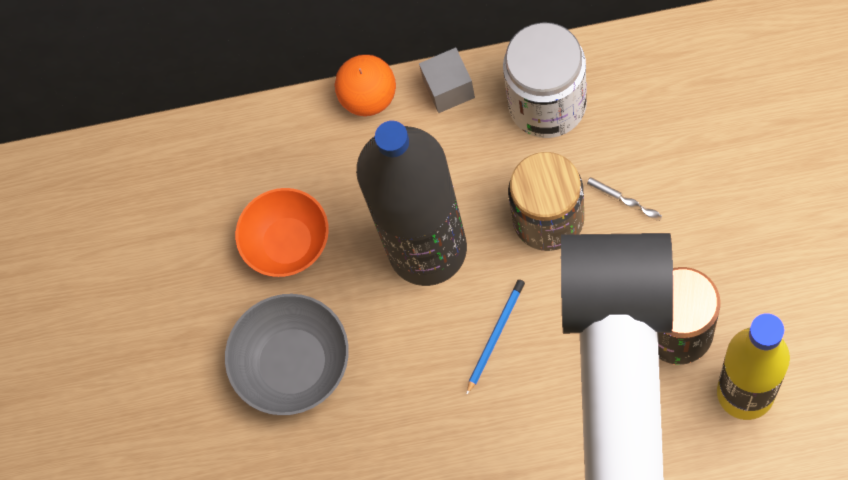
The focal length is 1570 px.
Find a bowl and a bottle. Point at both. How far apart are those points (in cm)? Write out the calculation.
Bowl: at (282, 232), depth ≈ 174.3 cm
Bottle: at (412, 203), depth ≈ 148.5 cm
Gap across the image ≈ 14.9 cm
Depth gap = 174.3 - 148.5 = 25.8 cm
Total distance = sqrt(gap across the image^2 + depth gap^2) = sqrt(14.9^2 + 25.8^2) = 29.8 cm
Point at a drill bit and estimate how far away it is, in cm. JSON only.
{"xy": [619, 197], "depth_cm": 170.8}
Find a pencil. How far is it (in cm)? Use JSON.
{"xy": [495, 334], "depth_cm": 167.2}
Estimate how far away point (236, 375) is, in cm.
167.0
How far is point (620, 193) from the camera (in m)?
1.709
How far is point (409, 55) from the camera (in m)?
2.354
